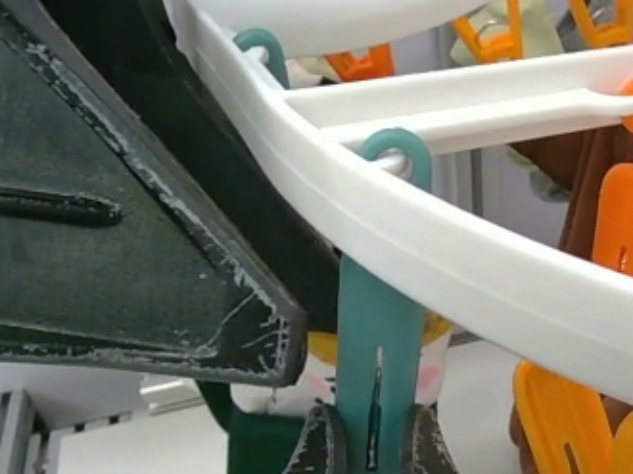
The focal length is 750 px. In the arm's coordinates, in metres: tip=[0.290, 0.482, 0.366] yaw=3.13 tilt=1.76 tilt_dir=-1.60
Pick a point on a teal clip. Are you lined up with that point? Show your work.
Teal clip: pixel (380, 319)
Where the gripper would land, going straight down: (380, 426)
Error right in the image ≈ 0.002 m
Error up in the image ≈ -0.007 m (as if seen from straight overhead; perspective puts the point's pixel above the landing spot)
Image right, in the arm's axes = (cos(yaw), sin(yaw)) = (cos(3.13), sin(3.13)) = (-1.000, 0.012)
Image up, in the arm's axes = (-sin(yaw), cos(yaw)) = (-0.012, -1.000)
Move = error right × image right + error up × image up = 0.002 × (-1.000, 0.012) + (-0.007) × (-0.012, -1.000) = (-0.002, 0.007) m
Target = tip + move = (0.290, 0.482) + (-0.002, 0.007) = (0.288, 0.489) m
Distance to move = √((-0.002)² + 0.007²) = 0.007 m
Lined up (within 0.02 m)? 0.007 < 0.02, so yes
